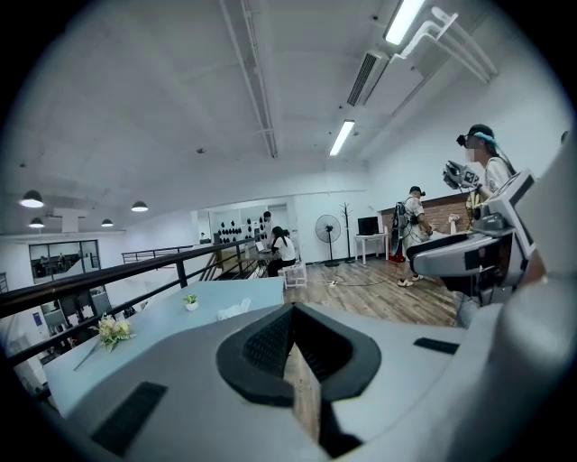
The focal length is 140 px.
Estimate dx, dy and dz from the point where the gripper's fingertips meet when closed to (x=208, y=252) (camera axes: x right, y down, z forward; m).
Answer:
(-0.958, 0.158, 1.314)

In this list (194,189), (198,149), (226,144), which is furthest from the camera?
(194,189)

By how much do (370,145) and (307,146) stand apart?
172.5 centimetres

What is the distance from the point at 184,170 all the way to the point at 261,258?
4.205 m

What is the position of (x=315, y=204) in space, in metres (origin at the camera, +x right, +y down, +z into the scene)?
(0.718, -0.852, 3.833)

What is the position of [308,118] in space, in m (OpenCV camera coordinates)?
(0.371, -2.425, 2.343)

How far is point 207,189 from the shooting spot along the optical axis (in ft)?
12.212

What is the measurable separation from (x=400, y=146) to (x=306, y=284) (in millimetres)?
3750

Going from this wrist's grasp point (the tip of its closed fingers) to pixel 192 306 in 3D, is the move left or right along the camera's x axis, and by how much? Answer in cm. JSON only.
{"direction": "left", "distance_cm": 49.6}

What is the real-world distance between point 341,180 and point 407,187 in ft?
5.963

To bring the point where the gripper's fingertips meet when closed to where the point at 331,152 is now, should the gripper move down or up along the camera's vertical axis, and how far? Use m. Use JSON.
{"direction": "up", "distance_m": 1.976}

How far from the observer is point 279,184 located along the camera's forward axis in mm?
3777

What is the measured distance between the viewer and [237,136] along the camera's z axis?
2766mm

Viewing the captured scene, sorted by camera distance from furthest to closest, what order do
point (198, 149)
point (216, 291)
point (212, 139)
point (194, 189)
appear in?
point (194, 189), point (212, 139), point (198, 149), point (216, 291)

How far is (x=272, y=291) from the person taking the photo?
778 millimetres

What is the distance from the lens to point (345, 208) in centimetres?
378.1

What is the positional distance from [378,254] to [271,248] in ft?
11.025

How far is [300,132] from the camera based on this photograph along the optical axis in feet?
9.210

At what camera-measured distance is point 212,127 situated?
2.265m

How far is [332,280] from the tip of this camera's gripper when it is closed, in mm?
2823

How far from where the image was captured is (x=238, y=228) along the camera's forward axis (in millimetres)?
5588

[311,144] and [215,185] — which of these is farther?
[215,185]

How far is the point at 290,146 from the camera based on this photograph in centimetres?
340.8

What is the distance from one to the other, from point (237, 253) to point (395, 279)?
298.4 cm

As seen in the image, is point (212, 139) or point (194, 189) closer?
point (212, 139)

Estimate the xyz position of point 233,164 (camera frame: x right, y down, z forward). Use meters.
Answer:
(-1.766, -2.111, 3.697)
